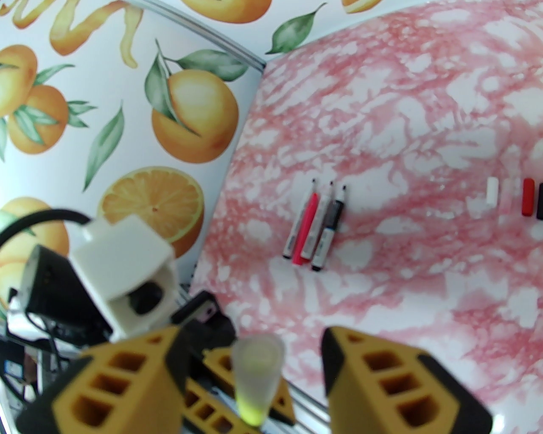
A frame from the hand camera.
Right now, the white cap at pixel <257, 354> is 1.0 in from the gripper tips.
